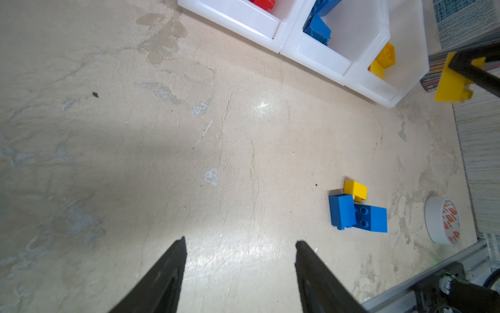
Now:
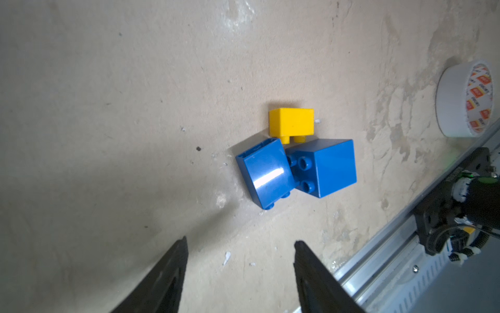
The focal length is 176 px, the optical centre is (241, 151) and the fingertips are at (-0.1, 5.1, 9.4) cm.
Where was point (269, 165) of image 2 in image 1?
[347, 205]
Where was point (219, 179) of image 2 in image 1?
[321, 203]
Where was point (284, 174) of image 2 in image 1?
[352, 213]
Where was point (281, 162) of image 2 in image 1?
[352, 207]
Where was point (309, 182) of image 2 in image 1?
[366, 221]
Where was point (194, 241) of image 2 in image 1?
[305, 230]
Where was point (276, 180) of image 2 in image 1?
[349, 215]
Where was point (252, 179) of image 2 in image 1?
[339, 208]
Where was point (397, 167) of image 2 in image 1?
[403, 245]
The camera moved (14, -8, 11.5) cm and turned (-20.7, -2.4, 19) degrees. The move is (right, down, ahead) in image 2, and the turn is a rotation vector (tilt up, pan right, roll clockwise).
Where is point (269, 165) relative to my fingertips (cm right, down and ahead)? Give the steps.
Match in image 1: (347, 205)
Lens distortion: small
Without the rotation = (347, 205) rotated by (20.7, 2.4, -19) degrees = (358, 102)
Shift in x = 358 - 269 = 89 px
Pixels from centre = 358 - 241 = 117 px
Depth = (focal length * move right - pixels from centre * move ahead) / shift = (176 * 14 - 117 * 11.5) / 89 = (2464 - 1345.5) / 89 = 1118.5 / 89 = 12.6 cm
Right of the camera = (x - centre x) * depth / focal length = (269 - 241) * 12.6 / 176 = 2.0 cm
Down from the camera = (y - centre y) * depth / focal length = (165 - 151) * 12.6 / 176 = 1.0 cm
From the fingertips = (right, down, depth) - fingertips = (2.0, 1.0, 12.6) - (-0.1, 5.1, 9.4) = (2.1, -4.1, 3.2) cm
Between the fingers? no
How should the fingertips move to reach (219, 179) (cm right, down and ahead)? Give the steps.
Match in image 1: (321, 203)
Lens distortion: small
Without the rotation = (321, 203) rotated by (20.7, 2.4, -19) degrees = (331, 109)
Shift in x = 331 - 219 = 112 px
Pixels from centre = 331 - 241 = 90 px
Depth = (focal length * move right - pixels from centre * move ahead) / shift = (176 * 14 - 90 * 11.5) / 112 = (2464 - 1035) / 112 = 1429 / 112 = 12.8 cm
Right of the camera = (x - centre x) * depth / focal length = (219 - 241) * 12.8 / 176 = -1.6 cm
Down from the camera = (y - centre y) * depth / focal length = (179 - 151) * 12.8 / 176 = 2.0 cm
From the fingertips = (right, down, depth) - fingertips = (-1.6, 2.0, 12.8) - (-0.1, 5.1, 9.4) = (-1.5, -3.1, 3.4) cm
Between the fingers? no
